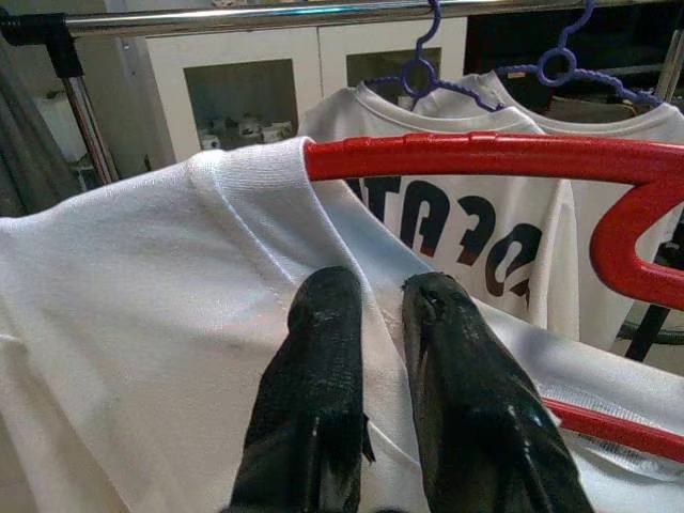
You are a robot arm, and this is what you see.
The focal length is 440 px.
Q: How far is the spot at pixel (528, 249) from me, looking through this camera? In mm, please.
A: The depth is 494 millimeters.
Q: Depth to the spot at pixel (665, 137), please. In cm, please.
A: It's roughly 48.5 centimeters from the lens.
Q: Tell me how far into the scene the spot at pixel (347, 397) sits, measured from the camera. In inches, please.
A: The camera is 2.4 inches from the spot at pixel (347, 397).
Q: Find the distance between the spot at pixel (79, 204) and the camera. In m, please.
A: Around 0.111 meters.
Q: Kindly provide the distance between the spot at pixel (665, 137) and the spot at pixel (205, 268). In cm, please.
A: They're about 56.3 centimeters apart.
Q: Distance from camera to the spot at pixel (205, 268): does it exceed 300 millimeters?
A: No.
